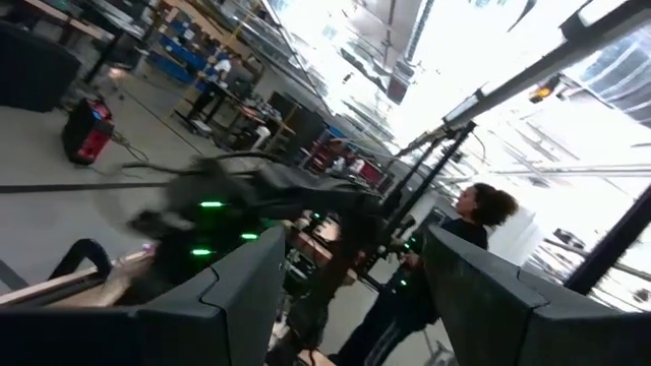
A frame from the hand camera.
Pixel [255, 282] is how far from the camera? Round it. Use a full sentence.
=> Pixel [255, 282] lies at roughly 7cm from the camera.
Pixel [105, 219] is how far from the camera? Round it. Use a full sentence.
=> Pixel [105, 219] lies at roughly 227cm from the camera.
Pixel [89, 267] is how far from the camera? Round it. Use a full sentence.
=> Pixel [89, 267] lies at roughly 60cm from the camera.
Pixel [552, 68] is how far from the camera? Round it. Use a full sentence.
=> Pixel [552, 68] lies at roughly 169cm from the camera.
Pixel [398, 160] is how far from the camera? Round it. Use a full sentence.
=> Pixel [398, 160] lies at roughly 492cm from the camera.
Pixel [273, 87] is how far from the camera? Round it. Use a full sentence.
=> Pixel [273, 87] lies at roughly 533cm from the camera.
